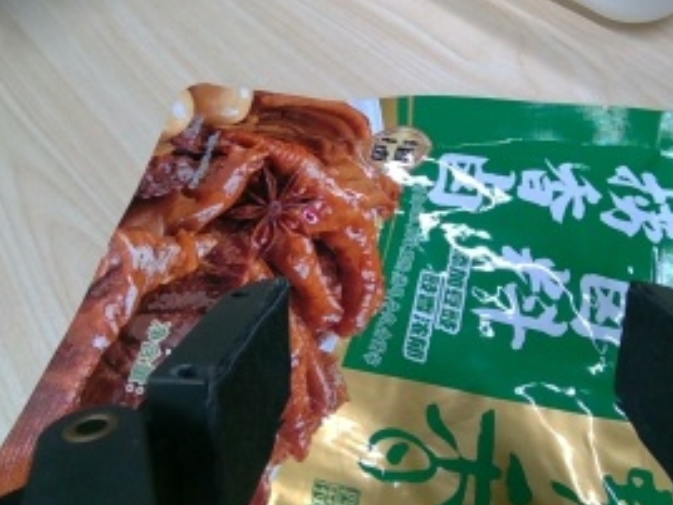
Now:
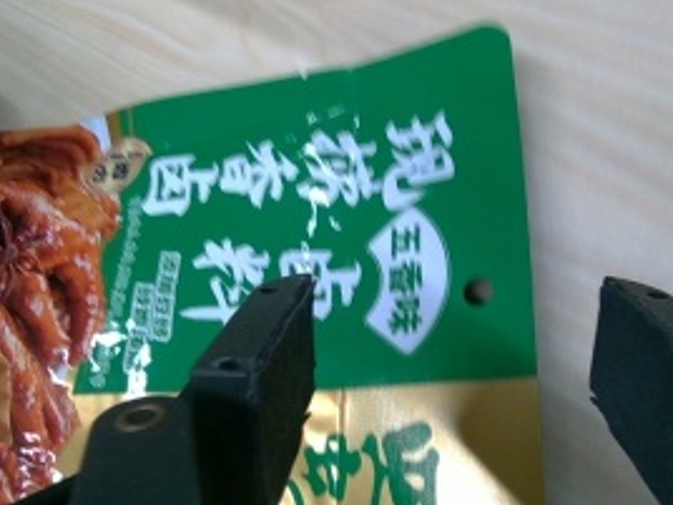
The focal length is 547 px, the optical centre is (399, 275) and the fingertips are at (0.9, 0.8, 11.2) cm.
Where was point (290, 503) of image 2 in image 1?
out of view
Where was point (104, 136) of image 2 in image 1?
[376, 119]
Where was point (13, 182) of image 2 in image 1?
[279, 141]
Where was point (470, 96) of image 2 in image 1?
out of view
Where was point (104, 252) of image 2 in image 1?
[381, 230]
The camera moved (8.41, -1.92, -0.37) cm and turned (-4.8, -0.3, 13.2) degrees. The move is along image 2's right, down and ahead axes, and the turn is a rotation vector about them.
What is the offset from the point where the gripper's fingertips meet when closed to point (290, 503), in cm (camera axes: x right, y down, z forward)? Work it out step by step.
In image 1: out of view, so can't triangulate
Estimated depth: about 13.6 cm
Right of the camera = (x - centre x) * depth / focal length = (290 - 399) * 13.6 / 547 = -2.7 cm
Down from the camera = (y - centre y) * depth / focal length = (503 - 275) * 13.6 / 547 = 5.7 cm
From the fingertips = (right, down, depth) - fingertips = (-2.7, 5.7, 13.6) - (0.9, 0.8, 11.2) = (-3.6, 4.9, 2.4) cm
Between the fingers? no
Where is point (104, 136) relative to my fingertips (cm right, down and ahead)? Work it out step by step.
In image 1: (376, 119)
Lens distortion: small
With the camera's turn undone = (376, 119) rotated by (4.8, 0.3, -13.2) degrees = (337, 78)
Parallax in x = 337 - 104 = 233 px
Pixels from centre = 337 - 399 = -62 px
Depth = (focal length * move right - pixels from centre * move ahead) / parallax = (547 * 8.41 - (-62) * (-0.37)) / 233 = (4600.27 - 22.94) / 233 = 4577.33 / 233 = 19.6 cm
Right of the camera = (x - centre x) * depth / focal length = (104 - 399) * 19.6 / 547 = -10.6 cm
Down from the camera = (y - centre y) * depth / focal length = (136 - 275) * 19.6 / 547 = -5.0 cm
From the fingertips = (right, down, depth) - fingertips = (-10.6, -5.0, 19.6) - (0.9, 0.8, 11.2) = (-11.5, -5.8, 8.4) cm
Between the fingers? no
